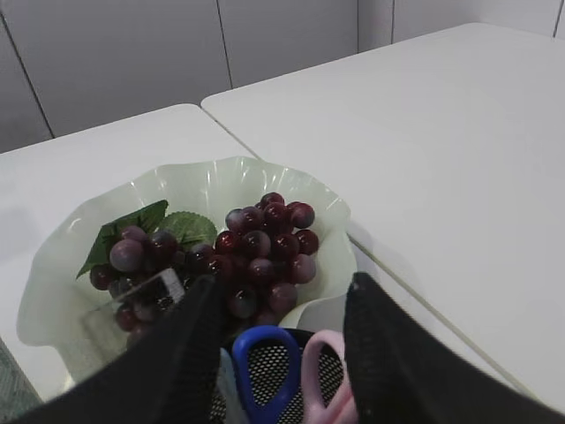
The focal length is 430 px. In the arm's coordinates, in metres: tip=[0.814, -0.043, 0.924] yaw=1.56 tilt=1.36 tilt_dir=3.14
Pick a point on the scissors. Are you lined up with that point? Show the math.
Scissors: pixel (291, 371)
Where the gripper would land, going straight down: (284, 403)
Gap right in the image ≈ 0.004 m
Gap up in the image ≈ 0.010 m
Image right, in the arm's axes = (cos(yaw), sin(yaw)) = (cos(1.56), sin(1.56)) = (0.011, 1.000)
Image up, in the arm's axes = (-sin(yaw), cos(yaw)) = (-1.000, 0.011)
Move = gap right × image right + gap up × image up = 0.004 × (0.011, 1.000) + 0.010 × (-1.000, 0.011) = (-0.010, 0.004) m
Goal = tip + move = (0.814, -0.043) + (-0.010, 0.004) = (0.804, -0.039) m
Length of the move = √((-0.010)² + 0.004²) = 0.011 m
Lined up (within 0.02 m)? 0.011 < 0.02, so yes
